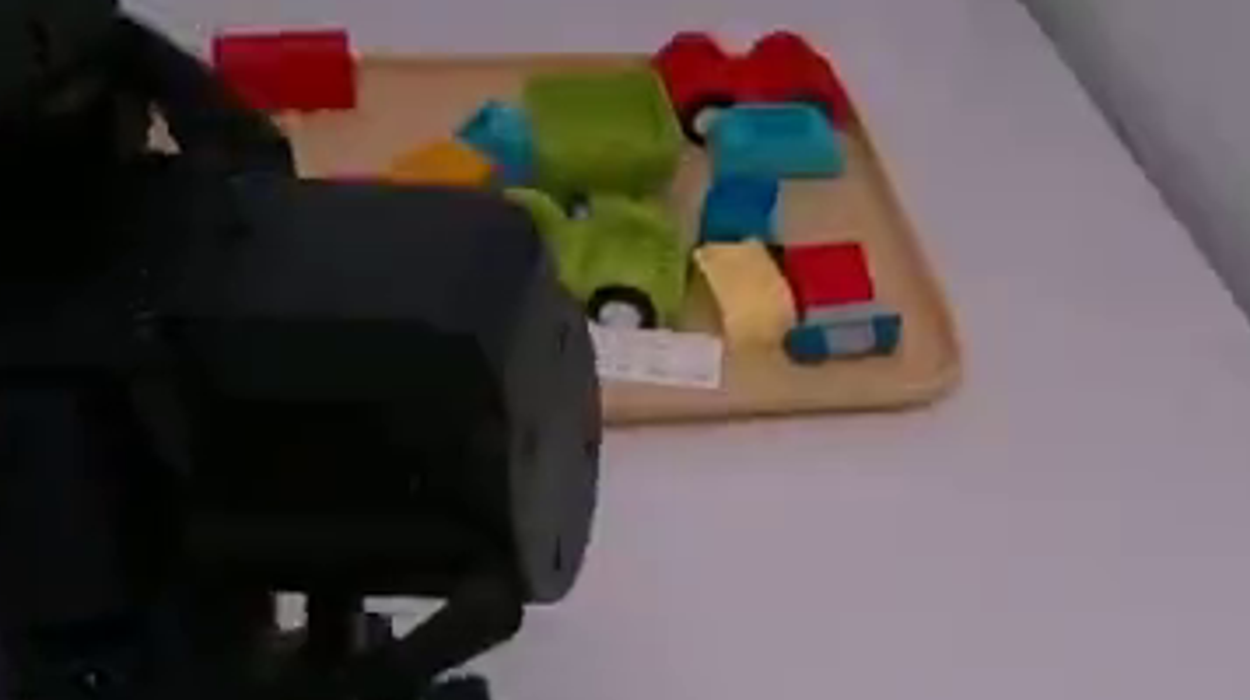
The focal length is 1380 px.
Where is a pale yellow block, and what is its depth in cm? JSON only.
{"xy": [747, 288], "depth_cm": 57.5}
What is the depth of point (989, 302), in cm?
61.8
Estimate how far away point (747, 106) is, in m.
0.665
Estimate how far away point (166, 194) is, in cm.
22.0
